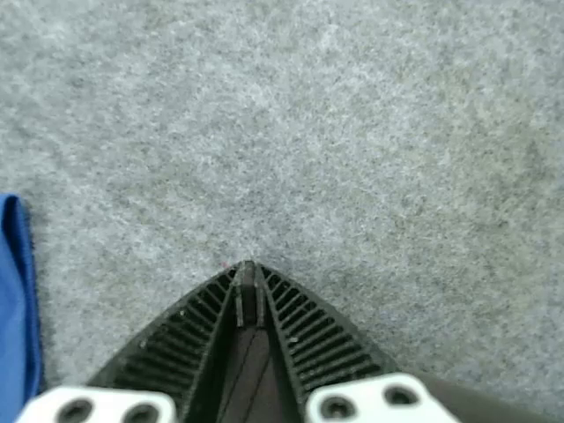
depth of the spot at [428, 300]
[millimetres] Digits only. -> 130
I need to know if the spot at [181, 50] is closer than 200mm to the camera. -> yes
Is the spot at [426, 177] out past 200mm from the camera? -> no
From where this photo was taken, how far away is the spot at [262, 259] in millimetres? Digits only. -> 130
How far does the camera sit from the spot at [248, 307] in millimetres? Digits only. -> 119
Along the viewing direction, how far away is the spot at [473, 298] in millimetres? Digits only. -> 130
